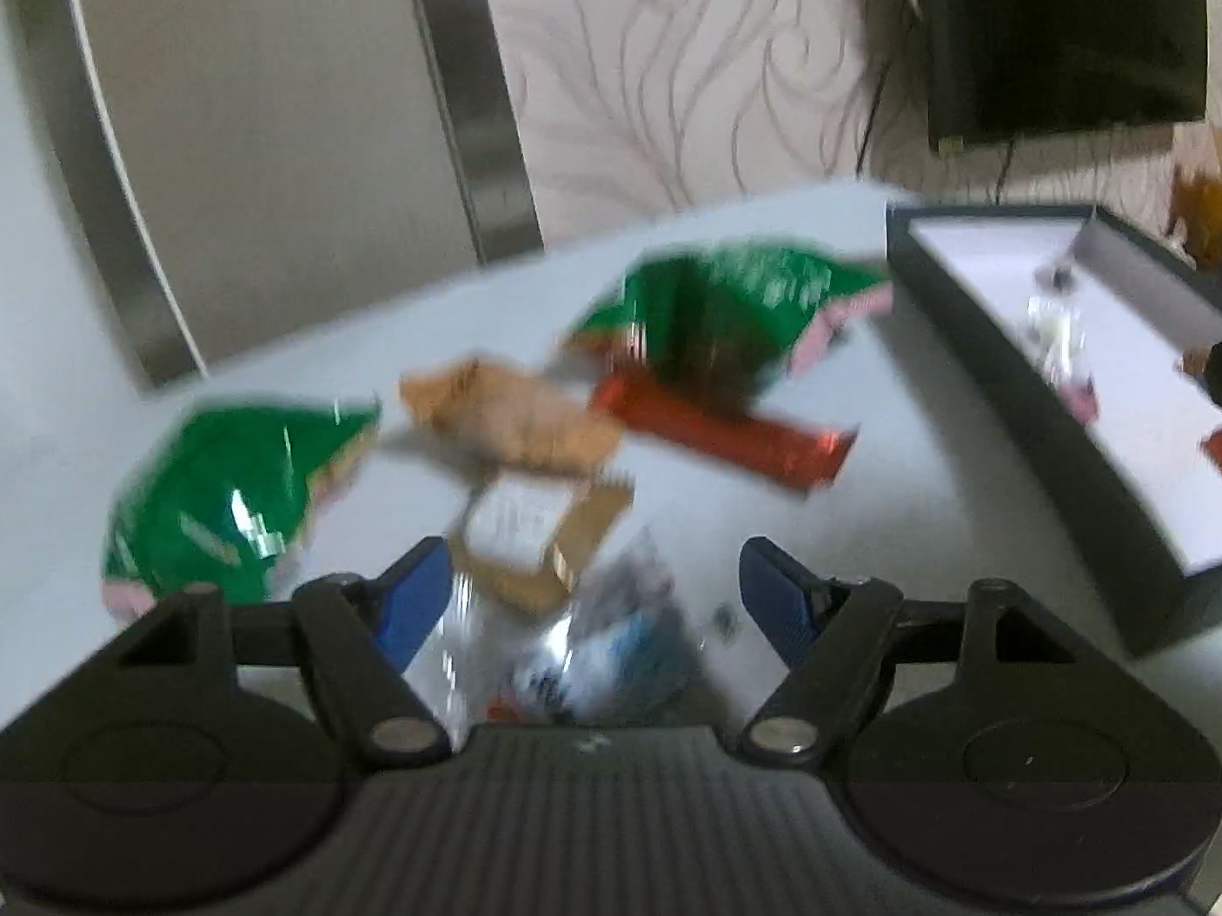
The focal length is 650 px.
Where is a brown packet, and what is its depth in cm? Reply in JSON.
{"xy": [510, 416], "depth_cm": 25.7}
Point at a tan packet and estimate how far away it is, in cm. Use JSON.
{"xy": [525, 538], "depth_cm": 20.2}
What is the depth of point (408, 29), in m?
0.434
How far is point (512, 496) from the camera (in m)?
0.218
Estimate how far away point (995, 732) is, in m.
0.052
